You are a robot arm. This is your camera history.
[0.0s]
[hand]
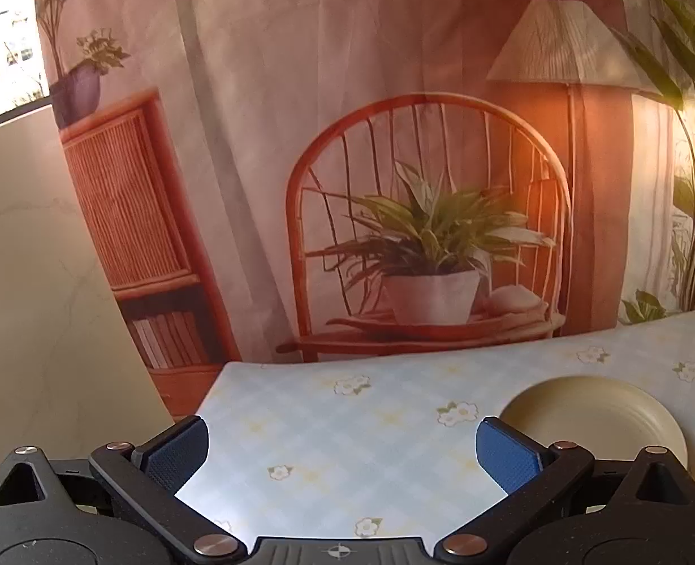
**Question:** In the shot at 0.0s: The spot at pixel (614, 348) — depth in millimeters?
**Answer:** 444 mm

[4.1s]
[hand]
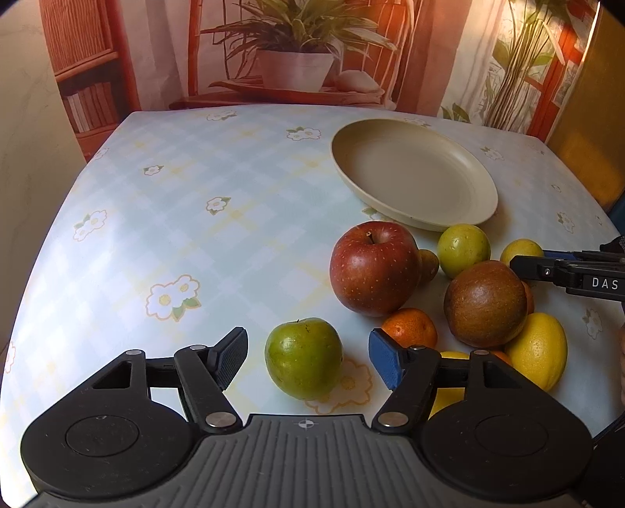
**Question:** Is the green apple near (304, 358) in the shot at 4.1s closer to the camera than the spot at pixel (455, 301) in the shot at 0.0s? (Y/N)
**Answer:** Y

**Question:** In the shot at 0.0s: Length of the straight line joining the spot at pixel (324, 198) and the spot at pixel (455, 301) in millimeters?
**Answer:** 225 mm

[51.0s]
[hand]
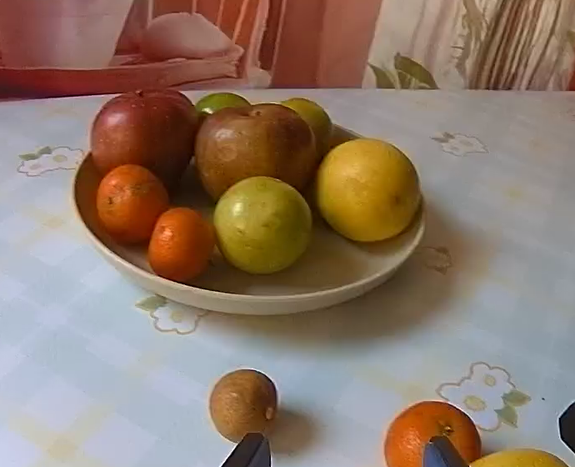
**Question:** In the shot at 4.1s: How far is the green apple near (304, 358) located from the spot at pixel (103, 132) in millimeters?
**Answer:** 620 mm

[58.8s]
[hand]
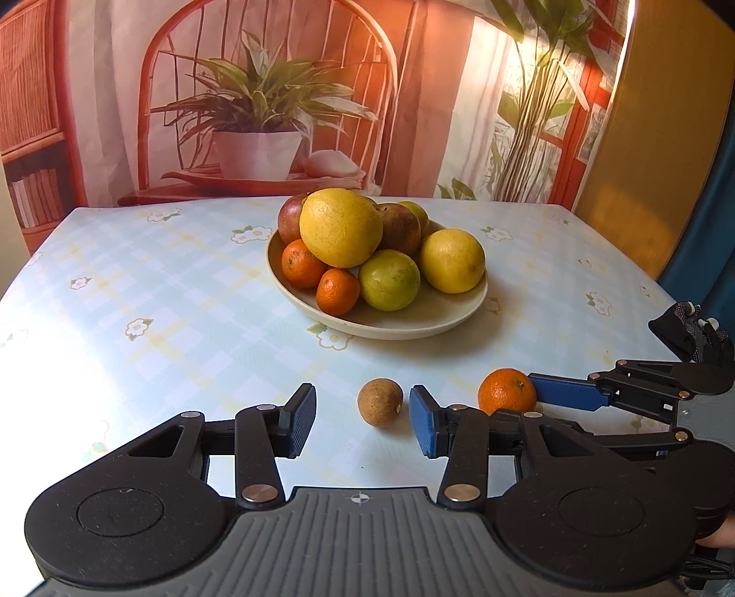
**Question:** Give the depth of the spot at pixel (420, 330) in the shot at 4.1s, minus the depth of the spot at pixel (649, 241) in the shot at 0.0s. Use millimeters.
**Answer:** -336 mm

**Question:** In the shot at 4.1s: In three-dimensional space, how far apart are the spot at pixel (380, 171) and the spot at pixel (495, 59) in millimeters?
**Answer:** 446 mm

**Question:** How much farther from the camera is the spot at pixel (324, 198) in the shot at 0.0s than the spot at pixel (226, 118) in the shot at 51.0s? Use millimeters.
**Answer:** 220 mm

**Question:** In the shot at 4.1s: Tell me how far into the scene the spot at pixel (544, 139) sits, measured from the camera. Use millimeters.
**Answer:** 532 mm

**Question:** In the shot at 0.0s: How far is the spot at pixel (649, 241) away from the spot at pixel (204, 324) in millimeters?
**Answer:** 684 mm

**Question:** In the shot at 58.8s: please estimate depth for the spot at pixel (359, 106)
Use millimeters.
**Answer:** 434 mm

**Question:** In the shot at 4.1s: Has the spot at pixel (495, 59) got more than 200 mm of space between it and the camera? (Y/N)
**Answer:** Y

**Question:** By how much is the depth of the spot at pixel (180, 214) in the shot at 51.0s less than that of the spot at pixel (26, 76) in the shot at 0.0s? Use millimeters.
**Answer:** 2150 mm

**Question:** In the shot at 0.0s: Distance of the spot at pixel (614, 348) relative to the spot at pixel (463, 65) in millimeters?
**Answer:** 384 mm

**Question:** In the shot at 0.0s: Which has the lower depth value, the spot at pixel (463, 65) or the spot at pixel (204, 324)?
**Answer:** the spot at pixel (463, 65)

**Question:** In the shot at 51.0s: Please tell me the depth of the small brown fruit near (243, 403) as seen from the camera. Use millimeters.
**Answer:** 206 mm

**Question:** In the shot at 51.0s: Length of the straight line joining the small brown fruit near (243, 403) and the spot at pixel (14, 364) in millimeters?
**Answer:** 100 mm

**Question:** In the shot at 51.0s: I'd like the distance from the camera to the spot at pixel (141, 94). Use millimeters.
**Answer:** 313 mm

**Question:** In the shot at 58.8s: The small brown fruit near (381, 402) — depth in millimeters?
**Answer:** 172 mm

